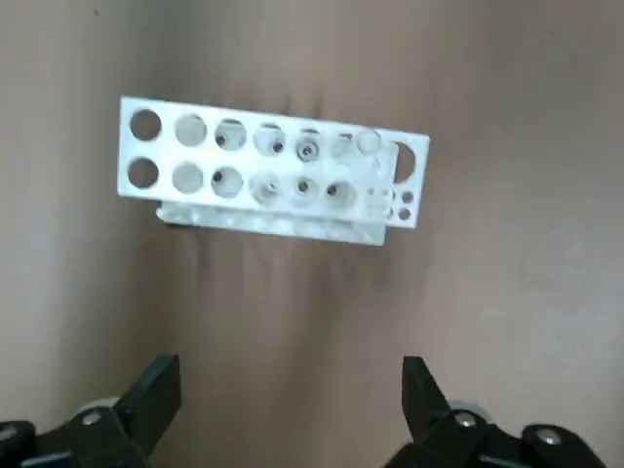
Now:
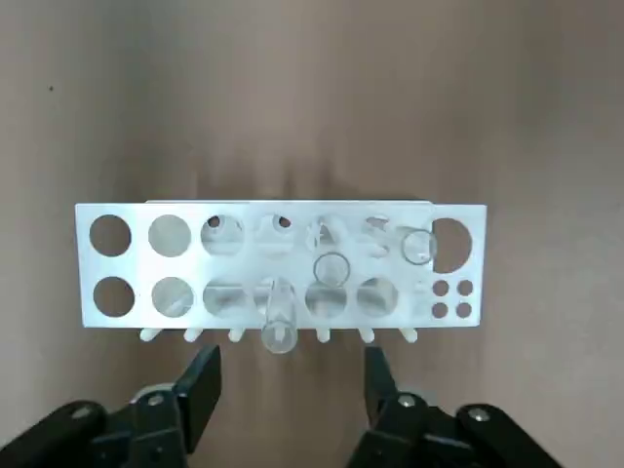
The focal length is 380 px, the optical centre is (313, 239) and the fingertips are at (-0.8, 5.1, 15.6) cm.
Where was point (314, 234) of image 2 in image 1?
[299, 142]
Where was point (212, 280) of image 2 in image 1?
[218, 168]
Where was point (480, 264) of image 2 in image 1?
[420, 180]
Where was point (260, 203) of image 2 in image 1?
[262, 113]
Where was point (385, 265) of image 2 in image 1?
[348, 172]
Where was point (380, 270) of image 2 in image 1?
[345, 175]
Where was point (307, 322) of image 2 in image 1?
[286, 208]
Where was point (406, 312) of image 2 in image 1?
[360, 211]
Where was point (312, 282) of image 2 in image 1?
[293, 179]
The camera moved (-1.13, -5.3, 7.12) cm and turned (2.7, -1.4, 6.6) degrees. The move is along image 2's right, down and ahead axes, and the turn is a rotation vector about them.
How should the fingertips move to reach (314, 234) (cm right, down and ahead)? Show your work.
In image 1: (299, 142)
Lens distortion: small
Corrected for the turn = (299, 142) rotated by (-2.7, 1.4, -6.6) degrees = (298, 163)
Shift in y = 163 - 234 = -71 px
Pixels from centre = 163 - 239 = -76 px
Depth = (focal length · move down - pixels from centre · move ahead) / shift = (380 · (-5.3) - (-76) · 7.12) / (-71) = (-2014 - (-541.12)) / (-71) = -1472.88 / (-71) = 20.7 cm
Right of the camera = (x - centre x) · depth / focal length = (314 - 313) · 20.7 / 380 = 0.1 cm
Down from the camera = (y - centre y) · depth / focal length = (234 - 239) · 20.7 / 380 = -0.3 cm
Offset = (right, down, depth) - fingertips = (0.1, -0.3, 20.7) - (-0.8, 5.1, 15.6) = (0.9, -5.4, 5.1) cm
Between the fingers? no
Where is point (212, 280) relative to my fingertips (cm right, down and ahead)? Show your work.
In image 1: (218, 168)
Lens distortion: small
Corrected for the turn = (218, 168) rotated by (-2.7, 1.4, -6.6) degrees = (222, 197)
Shift in y = 197 - 280 = -83 px
Pixels from centre = 197 - 239 = -42 px
Depth = (focal length · move down - pixels from centre · move ahead) / shift = (380 · (-5.3) - (-42) · 7.12) / (-83) = (-2014 - (-299.04)) / (-83) = -1714.96 / (-83) = 20.7 cm
Right of the camera = (x - centre x) · depth / focal length = (212 - 313) · 20.7 / 380 = -5.5 cm
Down from the camera = (y - centre y) · depth / focal length = (280 - 239) · 20.7 / 380 = 2.2 cm
Offset = (right, down, depth) - fingertips = (-5.5, 2.2, 20.7) - (-0.8, 5.1, 15.6) = (-4.7, -2.9, 5.1) cm
Between the fingers? no
